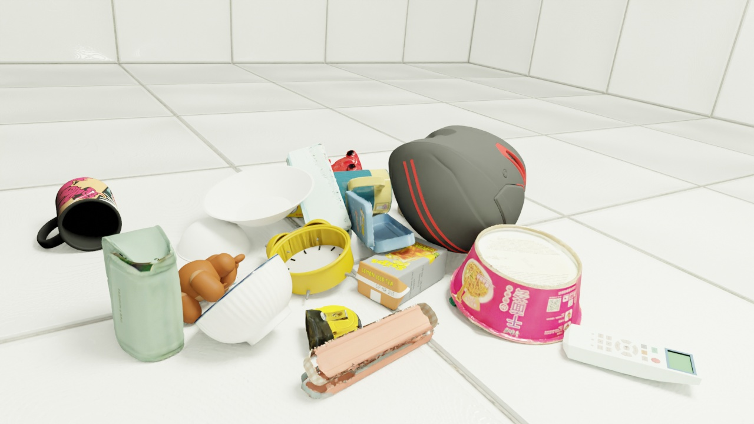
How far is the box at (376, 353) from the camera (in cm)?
60.1
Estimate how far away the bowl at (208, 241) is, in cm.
82.1
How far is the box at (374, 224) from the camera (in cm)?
83.0
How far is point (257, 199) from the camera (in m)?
0.83
